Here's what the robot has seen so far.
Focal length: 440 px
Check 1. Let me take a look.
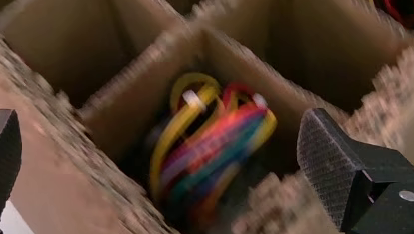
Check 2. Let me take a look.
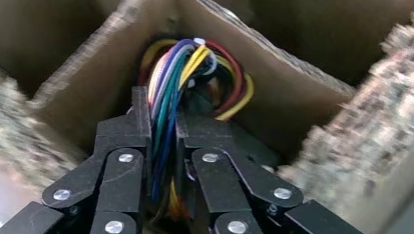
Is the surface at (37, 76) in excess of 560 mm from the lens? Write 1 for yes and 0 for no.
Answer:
0
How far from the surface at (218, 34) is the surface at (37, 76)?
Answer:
151 mm
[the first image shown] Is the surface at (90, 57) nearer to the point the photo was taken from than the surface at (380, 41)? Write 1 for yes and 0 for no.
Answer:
0
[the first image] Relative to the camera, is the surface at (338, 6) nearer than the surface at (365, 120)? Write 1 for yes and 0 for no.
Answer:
0
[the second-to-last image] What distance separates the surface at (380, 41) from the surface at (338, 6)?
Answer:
28 mm
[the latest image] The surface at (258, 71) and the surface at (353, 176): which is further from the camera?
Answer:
the surface at (258, 71)
